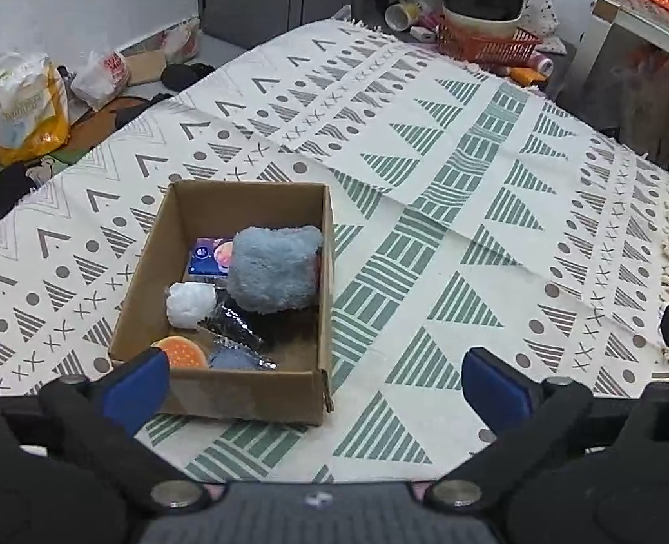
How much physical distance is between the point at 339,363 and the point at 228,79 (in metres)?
0.494

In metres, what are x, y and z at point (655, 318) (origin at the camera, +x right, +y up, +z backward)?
(0.383, -0.062, -0.480)

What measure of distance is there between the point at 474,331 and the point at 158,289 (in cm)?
29.6

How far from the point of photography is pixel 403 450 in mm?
367

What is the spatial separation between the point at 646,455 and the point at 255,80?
729mm

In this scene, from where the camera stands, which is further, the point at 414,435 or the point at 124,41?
the point at 124,41

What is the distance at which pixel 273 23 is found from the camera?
1519mm

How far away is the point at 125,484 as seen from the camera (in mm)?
62

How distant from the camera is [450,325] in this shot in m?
0.454

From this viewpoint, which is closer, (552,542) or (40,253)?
(552,542)

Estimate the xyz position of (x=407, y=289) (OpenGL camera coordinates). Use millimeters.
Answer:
(72, -17, -478)

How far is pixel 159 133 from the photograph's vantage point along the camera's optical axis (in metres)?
0.599

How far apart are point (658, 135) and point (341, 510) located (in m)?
1.162

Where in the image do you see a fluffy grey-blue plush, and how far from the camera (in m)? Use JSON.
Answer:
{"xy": [276, 268], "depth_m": 0.359}

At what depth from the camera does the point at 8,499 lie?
0.167 feet

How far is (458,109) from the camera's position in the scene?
0.687 meters

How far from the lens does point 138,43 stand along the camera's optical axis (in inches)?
57.20

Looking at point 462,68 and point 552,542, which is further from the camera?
point 462,68

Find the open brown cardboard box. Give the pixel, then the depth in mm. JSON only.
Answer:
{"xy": [220, 392], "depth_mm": 326}
